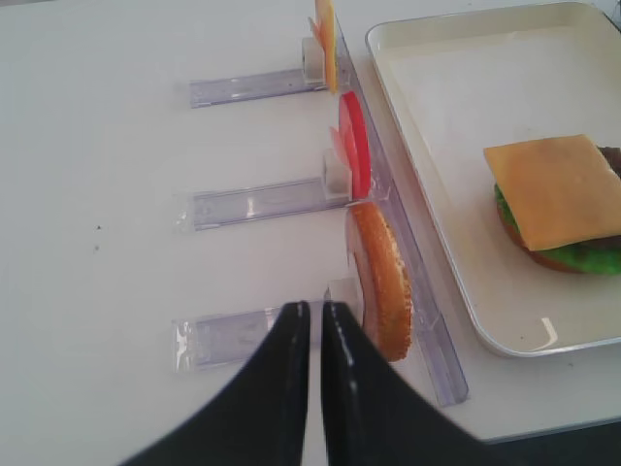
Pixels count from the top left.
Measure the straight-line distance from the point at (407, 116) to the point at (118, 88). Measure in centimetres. 30.9
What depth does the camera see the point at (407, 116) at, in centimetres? 46.3
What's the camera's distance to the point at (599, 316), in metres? 0.329
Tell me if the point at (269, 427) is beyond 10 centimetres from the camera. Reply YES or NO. NO
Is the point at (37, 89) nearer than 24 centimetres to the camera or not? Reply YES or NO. NO
